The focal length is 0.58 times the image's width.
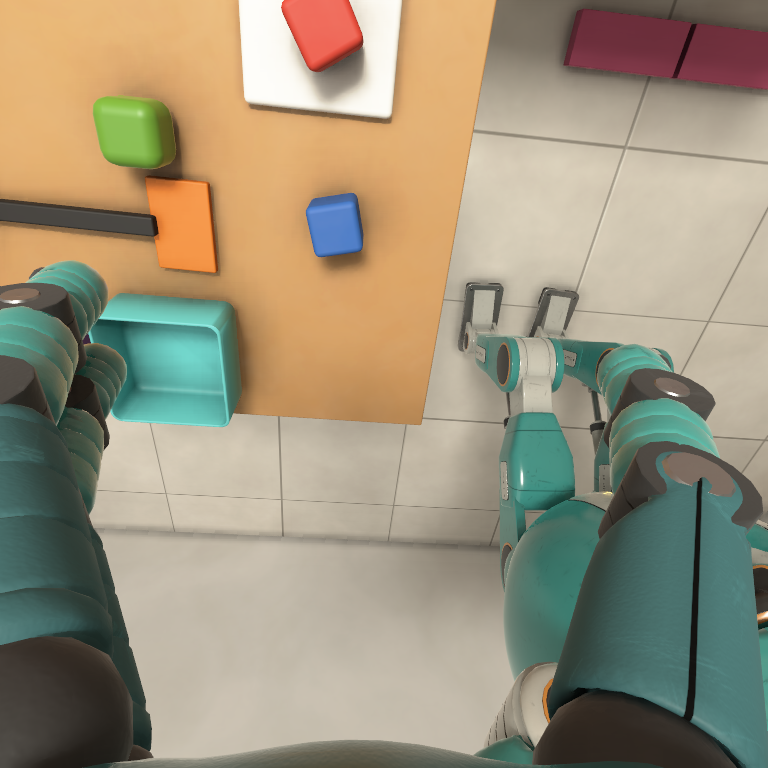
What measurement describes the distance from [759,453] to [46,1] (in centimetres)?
202.0

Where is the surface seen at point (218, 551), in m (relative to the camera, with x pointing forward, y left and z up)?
(1.669, 0.598, -0.605)

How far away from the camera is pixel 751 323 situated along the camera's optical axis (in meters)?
1.30

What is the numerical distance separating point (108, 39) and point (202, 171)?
0.10 metres

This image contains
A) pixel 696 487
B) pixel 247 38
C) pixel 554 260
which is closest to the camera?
pixel 696 487

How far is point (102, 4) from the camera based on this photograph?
0.31 metres

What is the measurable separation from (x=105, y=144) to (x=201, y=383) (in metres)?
0.23

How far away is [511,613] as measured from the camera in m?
0.62

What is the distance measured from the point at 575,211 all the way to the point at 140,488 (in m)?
1.59

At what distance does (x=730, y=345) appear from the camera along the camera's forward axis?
4.380ft

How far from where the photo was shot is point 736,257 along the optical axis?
1193 millimetres

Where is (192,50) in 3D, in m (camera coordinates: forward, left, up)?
(0.329, 0.136, 0.238)

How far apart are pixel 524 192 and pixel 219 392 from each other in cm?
91.8

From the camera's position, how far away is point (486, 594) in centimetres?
162.8

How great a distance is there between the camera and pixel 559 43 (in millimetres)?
940

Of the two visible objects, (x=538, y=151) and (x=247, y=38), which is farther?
(x=538, y=151)

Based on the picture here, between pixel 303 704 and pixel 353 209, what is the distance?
4.609 ft

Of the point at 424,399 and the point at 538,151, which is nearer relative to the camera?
the point at 424,399

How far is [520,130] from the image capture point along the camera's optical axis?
3.360 ft

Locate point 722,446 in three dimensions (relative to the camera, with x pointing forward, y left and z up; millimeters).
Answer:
(1547, -1134, -209)

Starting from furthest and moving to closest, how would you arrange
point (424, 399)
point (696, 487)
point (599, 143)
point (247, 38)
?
point (599, 143)
point (424, 399)
point (247, 38)
point (696, 487)

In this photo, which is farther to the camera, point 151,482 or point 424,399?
point 151,482

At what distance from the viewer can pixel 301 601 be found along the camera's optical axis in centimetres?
154.1
